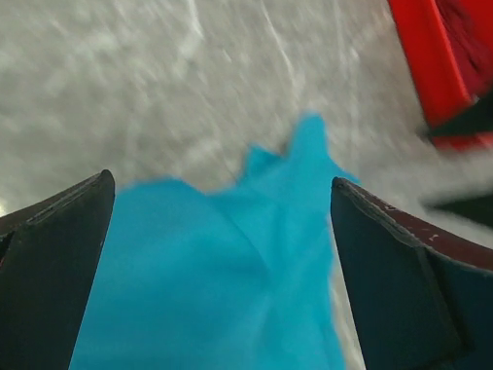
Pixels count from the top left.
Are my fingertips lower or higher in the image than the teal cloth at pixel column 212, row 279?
Higher.
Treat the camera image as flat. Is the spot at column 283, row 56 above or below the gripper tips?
Above.
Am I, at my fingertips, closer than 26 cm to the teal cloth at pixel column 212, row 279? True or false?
True.
